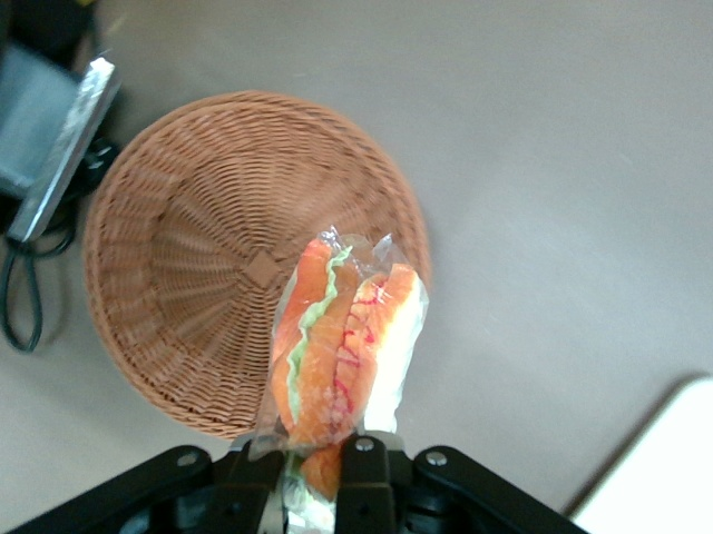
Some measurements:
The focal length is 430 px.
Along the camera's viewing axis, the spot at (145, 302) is 16 inches out.
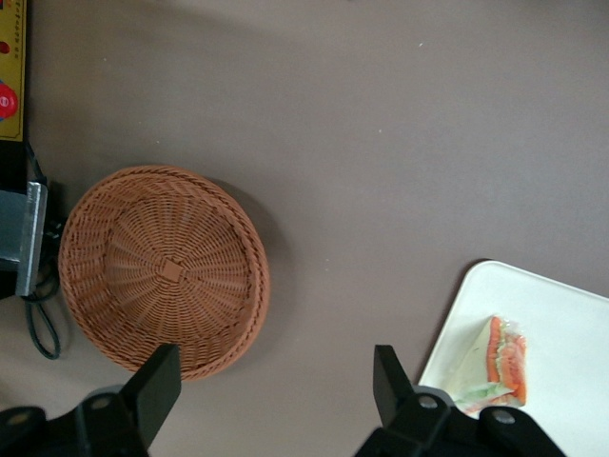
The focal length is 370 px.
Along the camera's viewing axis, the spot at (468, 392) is 18 inches out.
